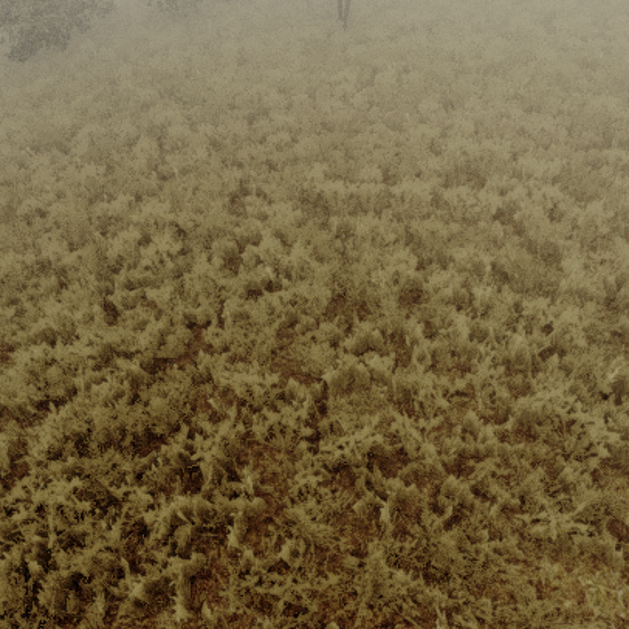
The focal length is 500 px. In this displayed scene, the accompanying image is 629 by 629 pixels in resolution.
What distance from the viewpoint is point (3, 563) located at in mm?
4449

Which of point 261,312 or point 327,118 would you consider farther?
point 327,118

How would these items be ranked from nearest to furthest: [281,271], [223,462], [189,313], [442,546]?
[442,546] → [223,462] → [189,313] → [281,271]

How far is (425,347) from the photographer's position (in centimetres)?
580

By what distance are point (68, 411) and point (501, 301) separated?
17.1ft

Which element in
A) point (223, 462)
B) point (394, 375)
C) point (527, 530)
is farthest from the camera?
point (394, 375)

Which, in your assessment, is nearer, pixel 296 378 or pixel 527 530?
pixel 527 530

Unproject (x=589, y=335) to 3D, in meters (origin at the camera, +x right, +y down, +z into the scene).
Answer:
(3.04, 0.20, 5.91)

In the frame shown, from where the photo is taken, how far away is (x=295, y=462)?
496 cm

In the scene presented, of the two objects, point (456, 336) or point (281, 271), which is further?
point (281, 271)

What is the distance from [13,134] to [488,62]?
11.2m

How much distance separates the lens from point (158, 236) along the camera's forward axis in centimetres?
749

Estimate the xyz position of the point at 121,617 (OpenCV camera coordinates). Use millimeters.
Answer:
(-1672, 2571, 4383)

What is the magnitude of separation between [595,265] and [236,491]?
514cm

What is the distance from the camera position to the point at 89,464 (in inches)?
184

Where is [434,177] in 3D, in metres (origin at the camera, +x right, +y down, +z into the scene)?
(1.95, -2.28, 8.19)

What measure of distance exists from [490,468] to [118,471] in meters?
3.66

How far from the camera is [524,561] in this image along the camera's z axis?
14.9 feet

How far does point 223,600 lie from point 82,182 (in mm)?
7414

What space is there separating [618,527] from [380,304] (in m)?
2.91

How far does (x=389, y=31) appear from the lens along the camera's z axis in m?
12.9

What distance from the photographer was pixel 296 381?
233 inches

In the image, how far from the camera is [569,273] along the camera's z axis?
6.48 meters
